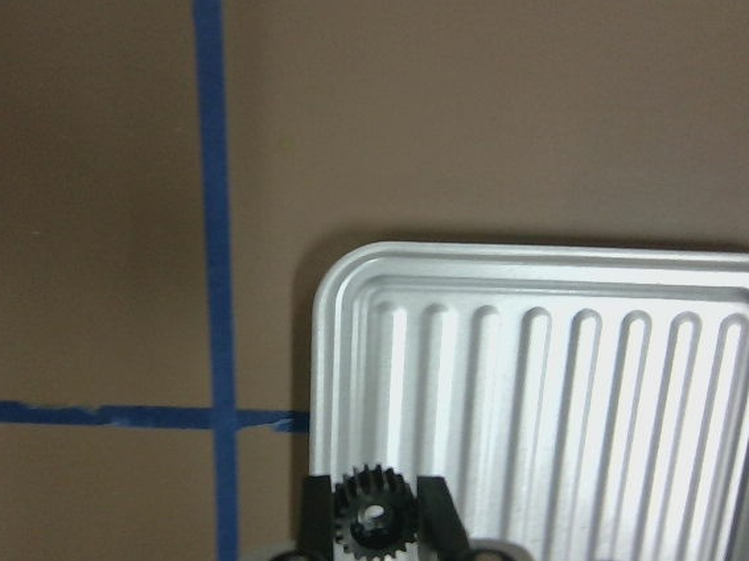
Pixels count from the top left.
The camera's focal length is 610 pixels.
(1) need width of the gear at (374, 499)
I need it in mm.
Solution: About 19 mm, judging by the image.
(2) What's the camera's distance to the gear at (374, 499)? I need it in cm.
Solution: It's about 14.5 cm away.
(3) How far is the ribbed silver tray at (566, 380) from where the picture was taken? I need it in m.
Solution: That's 0.252 m.
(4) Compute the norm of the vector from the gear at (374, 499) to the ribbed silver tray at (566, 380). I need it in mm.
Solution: roughly 138 mm
